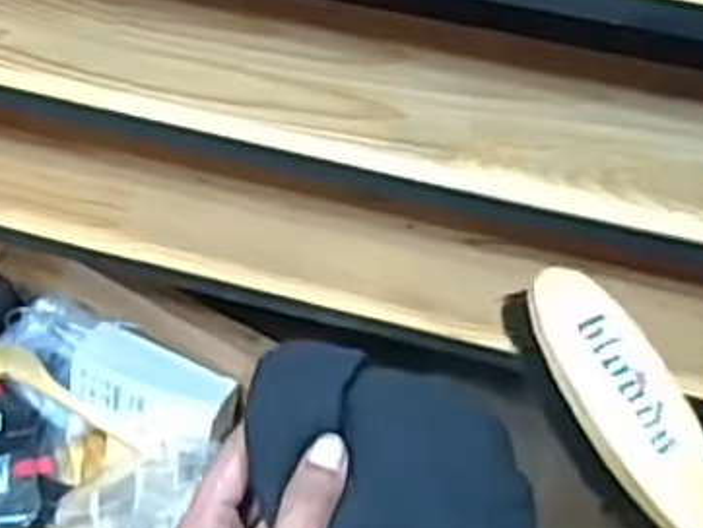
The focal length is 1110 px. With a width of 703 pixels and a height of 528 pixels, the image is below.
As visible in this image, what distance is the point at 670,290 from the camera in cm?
110.1

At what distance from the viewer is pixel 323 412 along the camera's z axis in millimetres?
491

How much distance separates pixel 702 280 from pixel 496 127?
0.981 feet

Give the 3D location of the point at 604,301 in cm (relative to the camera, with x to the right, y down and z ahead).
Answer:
(11.6, 1.7, 51.7)

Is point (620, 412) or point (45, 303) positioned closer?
point (620, 412)

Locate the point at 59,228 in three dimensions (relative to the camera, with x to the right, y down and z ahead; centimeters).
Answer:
(-31.7, -4.0, 119.1)

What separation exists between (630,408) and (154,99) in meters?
0.617

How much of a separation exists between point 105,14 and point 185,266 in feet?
1.008

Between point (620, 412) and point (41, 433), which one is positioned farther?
point (41, 433)

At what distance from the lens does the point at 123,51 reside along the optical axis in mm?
998

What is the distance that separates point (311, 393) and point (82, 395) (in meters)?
1.093

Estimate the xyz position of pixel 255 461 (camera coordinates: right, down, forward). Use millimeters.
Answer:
(-42, 85, 492)

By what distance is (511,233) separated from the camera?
3.785 ft

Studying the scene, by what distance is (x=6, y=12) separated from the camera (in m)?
1.008

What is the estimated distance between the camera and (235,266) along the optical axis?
1195 mm

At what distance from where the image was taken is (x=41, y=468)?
149.7cm

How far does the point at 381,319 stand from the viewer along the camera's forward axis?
1181mm

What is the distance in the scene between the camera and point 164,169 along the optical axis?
1.202m

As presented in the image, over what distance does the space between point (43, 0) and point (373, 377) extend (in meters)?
0.673

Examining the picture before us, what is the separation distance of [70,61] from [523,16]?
0.438 meters
